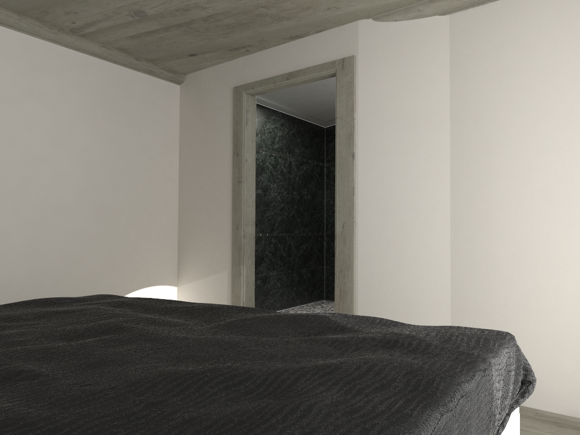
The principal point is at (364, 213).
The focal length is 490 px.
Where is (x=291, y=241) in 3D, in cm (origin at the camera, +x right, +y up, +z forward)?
(-106, -40, 718)

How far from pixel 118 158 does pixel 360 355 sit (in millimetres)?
4155

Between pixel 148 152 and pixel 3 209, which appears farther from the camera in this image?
pixel 148 152

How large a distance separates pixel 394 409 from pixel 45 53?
4.47 metres

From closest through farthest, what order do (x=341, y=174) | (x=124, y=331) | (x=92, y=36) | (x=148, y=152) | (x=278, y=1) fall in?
(x=124, y=331) < (x=278, y=1) < (x=341, y=174) < (x=92, y=36) < (x=148, y=152)

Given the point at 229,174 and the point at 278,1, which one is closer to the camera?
the point at 278,1

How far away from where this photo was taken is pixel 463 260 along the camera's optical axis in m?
3.46

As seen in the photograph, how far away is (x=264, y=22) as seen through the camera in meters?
3.96

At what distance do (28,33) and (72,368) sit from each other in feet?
12.5

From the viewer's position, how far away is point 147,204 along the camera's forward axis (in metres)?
4.97

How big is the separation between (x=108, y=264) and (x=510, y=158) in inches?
145

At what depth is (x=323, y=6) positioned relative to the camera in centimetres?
367

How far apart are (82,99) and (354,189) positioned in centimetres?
259

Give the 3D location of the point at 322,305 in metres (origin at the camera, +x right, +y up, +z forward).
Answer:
(-0.62, -1.37, 7.39)

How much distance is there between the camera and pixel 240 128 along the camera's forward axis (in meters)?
4.72

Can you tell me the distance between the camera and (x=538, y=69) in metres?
3.18

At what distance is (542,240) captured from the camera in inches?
124

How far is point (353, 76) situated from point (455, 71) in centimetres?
83

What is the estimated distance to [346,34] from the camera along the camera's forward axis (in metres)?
3.98

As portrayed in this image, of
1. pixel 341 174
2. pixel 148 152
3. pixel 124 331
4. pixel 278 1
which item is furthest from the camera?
pixel 148 152

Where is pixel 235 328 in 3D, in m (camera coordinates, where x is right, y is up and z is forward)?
(-0.46, -0.40, 1.75)

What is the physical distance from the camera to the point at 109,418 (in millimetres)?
923

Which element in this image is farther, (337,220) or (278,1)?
(337,220)
